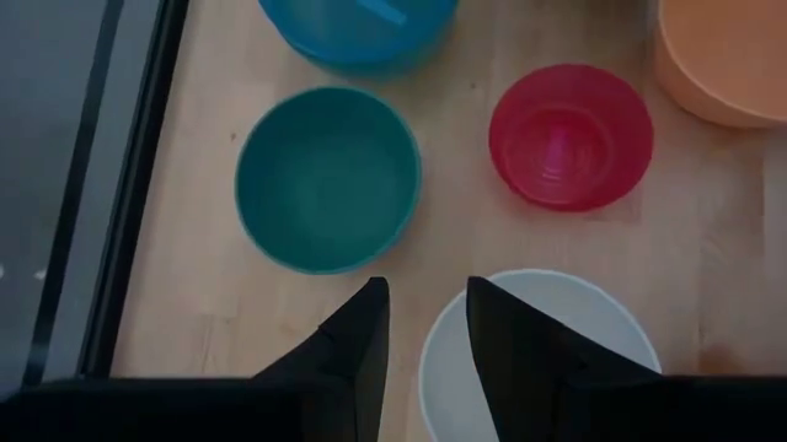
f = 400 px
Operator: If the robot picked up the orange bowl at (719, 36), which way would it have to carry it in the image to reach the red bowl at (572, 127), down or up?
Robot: down
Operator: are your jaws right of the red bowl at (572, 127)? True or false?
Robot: false
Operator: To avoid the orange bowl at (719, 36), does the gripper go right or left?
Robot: left
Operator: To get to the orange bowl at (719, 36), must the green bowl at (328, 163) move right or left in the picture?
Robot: right
